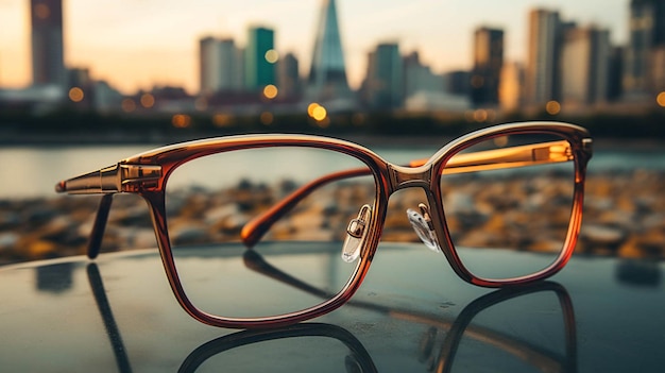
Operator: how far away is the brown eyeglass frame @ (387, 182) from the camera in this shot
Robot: 24 cm, roughly.
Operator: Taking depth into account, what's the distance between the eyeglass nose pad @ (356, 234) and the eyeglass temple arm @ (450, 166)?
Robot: About 5 cm, straight-line.
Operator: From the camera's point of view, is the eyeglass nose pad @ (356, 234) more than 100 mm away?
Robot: yes
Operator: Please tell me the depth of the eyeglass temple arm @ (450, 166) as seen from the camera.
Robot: Its depth is about 27 cm.
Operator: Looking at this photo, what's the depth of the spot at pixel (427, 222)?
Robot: Estimated at 24 cm.
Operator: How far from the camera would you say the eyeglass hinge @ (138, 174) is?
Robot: That's 21 cm.
